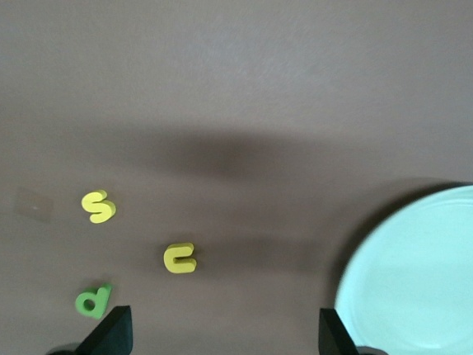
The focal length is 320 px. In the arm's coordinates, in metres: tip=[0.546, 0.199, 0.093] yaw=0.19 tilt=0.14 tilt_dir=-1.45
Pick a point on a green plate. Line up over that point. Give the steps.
Green plate: pixel (437, 281)
Where the gripper would land: (235, 241)
Error right in the picture: about 0.170 m
Error up in the picture: about -0.038 m
Picture right, in the arm's axes = (cos(yaw), sin(yaw)) = (cos(0.19), sin(0.19)) = (0.982, 0.189)
Picture up, in the arm's axes = (-sin(yaw), cos(yaw)) = (-0.189, 0.982)
Move = error right * picture right + error up * picture up = 0.170 * (0.982, 0.189) + (-0.038) * (-0.189, 0.982) = (0.174, -0.005) m
Goal = tip + move = (0.546, 0.199) + (0.174, -0.005) = (0.720, 0.194) m
Length of the move = sqrt(0.174^2 + (-0.005)^2) = 0.174 m
Lined up to begin with (within 0.02 m)? 0.174 >= 0.02, so no
